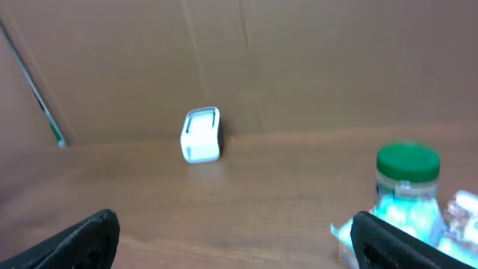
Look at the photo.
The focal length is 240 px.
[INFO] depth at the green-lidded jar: 29 centimetres.
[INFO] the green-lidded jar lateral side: Right.
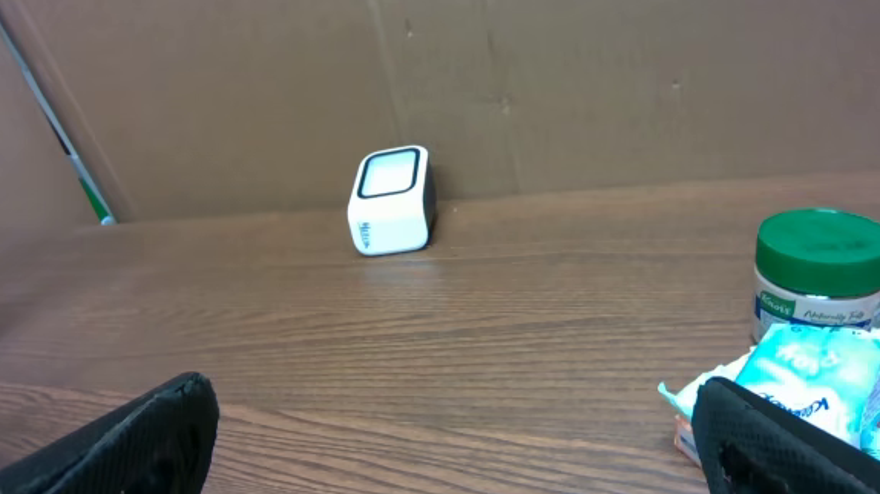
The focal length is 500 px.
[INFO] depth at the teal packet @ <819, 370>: 21 centimetres.
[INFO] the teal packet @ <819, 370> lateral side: Right.
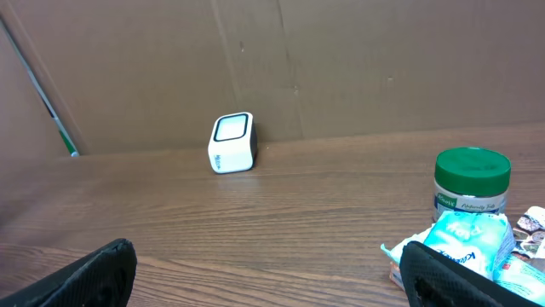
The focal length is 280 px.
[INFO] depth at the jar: 28 centimetres.
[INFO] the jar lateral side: Right.
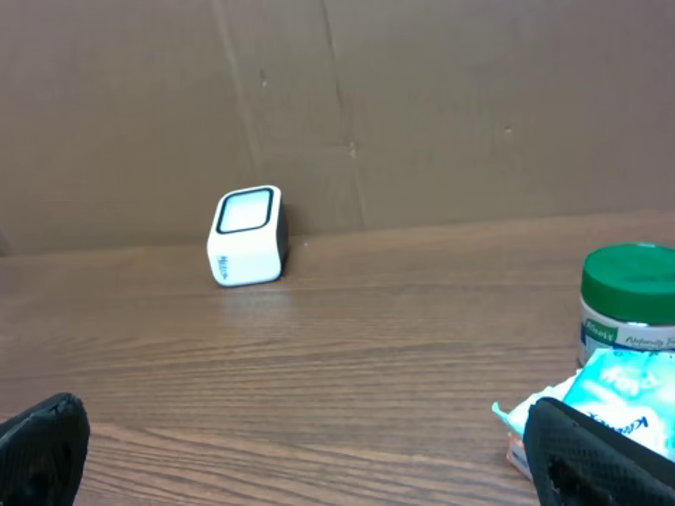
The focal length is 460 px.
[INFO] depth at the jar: 28 centimetres.
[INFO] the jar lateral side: Right.
